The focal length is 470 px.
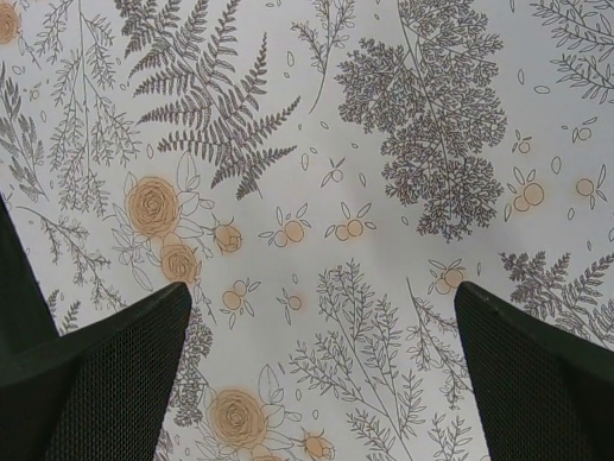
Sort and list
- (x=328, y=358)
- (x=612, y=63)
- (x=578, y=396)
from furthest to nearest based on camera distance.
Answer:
1. (x=328, y=358)
2. (x=612, y=63)
3. (x=578, y=396)

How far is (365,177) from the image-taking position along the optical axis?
0.261 metres

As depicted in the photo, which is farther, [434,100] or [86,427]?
[434,100]

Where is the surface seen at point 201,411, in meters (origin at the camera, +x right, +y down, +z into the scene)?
(-0.069, 0.119, 0.308)

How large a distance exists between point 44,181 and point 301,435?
24.7 centimetres

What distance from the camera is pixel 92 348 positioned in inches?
3.66

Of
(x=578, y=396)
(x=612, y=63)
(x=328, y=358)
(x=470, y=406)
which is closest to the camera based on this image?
(x=578, y=396)

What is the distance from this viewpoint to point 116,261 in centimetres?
31.9

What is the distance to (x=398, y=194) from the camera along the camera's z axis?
25.6 centimetres

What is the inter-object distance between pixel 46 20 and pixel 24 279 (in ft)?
0.600

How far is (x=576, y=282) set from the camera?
0.758 ft

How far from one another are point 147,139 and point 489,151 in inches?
8.22

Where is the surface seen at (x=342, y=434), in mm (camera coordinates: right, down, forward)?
(21, 122, 278)

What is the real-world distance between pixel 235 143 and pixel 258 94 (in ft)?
0.105

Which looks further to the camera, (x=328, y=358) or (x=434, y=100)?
(x=328, y=358)

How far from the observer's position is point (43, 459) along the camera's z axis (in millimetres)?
75

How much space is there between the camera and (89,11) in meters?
0.310

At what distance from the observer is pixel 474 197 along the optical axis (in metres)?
0.244

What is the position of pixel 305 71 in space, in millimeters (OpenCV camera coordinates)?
(-1, -91, 267)

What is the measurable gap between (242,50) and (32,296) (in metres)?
0.234

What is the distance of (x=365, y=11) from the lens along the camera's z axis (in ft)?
0.833

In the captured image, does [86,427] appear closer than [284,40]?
Yes

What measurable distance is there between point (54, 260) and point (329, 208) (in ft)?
0.679
